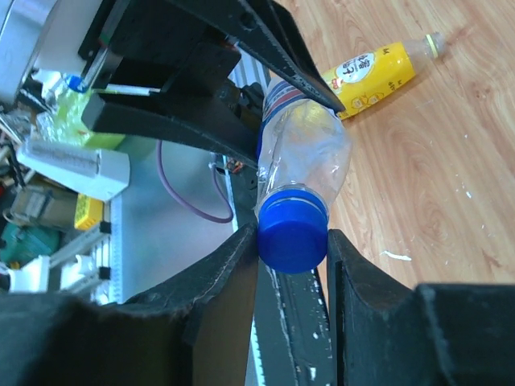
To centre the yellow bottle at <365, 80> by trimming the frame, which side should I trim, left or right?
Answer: left
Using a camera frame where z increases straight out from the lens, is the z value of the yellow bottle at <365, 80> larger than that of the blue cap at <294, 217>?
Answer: yes
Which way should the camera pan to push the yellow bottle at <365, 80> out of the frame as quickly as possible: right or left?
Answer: left
